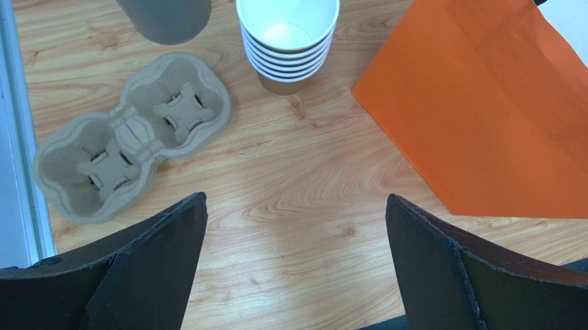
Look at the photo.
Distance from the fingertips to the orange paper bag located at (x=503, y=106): 0.178 m.
